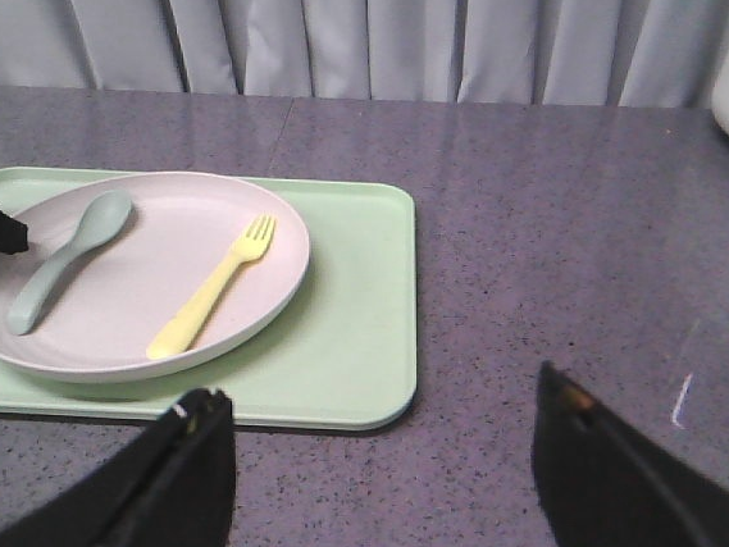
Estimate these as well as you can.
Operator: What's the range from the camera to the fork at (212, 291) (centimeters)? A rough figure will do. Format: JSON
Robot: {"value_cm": 42}
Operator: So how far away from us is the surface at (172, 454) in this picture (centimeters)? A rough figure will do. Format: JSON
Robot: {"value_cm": 9}
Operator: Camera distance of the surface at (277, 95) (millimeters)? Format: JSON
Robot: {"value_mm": 731}
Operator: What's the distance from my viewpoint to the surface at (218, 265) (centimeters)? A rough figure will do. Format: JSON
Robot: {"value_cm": 45}
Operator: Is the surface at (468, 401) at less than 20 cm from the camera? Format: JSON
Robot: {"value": false}
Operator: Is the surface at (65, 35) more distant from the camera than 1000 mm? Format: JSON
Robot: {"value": false}
